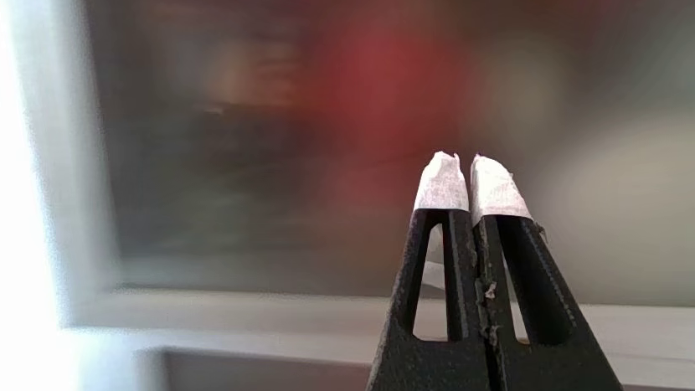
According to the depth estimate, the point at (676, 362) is 0.420 metres from the camera.
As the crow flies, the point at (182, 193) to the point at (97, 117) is 0.072 metres.
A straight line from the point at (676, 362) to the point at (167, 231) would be 0.425 metres long.
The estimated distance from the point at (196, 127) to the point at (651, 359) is 0.404 metres.
